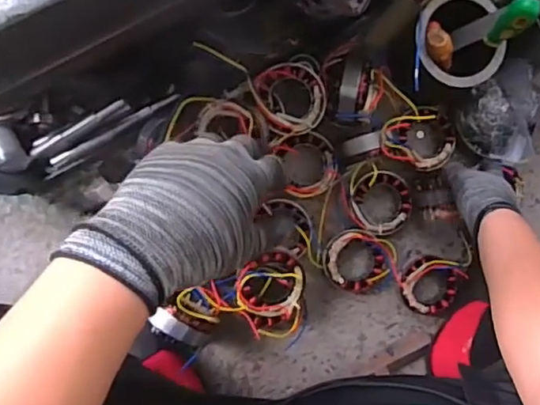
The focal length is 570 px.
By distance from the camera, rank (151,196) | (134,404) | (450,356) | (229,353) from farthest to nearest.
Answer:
(229,353)
(450,356)
(134,404)
(151,196)

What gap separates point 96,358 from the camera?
32.9 cm

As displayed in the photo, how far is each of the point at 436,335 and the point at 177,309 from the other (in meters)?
0.359

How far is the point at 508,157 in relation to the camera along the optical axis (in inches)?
30.50

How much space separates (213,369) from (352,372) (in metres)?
0.199

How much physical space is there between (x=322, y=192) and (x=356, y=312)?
18.3cm

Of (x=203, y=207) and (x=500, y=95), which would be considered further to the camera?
(x=500, y=95)

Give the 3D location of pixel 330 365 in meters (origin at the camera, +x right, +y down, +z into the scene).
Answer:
(0.089, 0.239, 0.806)

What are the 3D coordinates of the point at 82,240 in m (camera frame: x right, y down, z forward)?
(-0.106, 0.023, 0.348)

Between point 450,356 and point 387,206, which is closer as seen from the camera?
point 450,356

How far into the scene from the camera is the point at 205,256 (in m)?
0.370

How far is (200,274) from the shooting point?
0.371m

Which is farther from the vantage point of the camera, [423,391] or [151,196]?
[423,391]

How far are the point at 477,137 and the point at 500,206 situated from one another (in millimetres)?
201

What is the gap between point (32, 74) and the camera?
46.0 centimetres

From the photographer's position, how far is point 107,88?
2.486ft

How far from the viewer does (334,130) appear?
0.760 m

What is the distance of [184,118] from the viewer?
2.463 ft

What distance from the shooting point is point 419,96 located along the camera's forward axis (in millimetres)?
785

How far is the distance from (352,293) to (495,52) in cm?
37.3

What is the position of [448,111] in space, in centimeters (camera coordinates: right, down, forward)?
(25.1, -12.6, 78.0)

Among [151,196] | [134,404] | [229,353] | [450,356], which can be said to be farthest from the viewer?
[229,353]

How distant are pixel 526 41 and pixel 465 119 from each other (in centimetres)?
12.4
